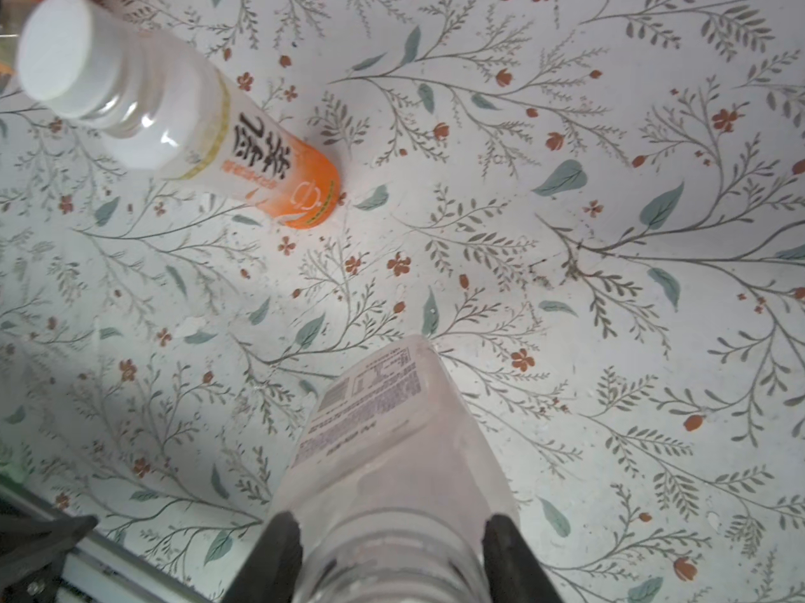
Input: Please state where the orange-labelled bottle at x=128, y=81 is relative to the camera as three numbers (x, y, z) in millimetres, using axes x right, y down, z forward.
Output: (-100, -77, 161)
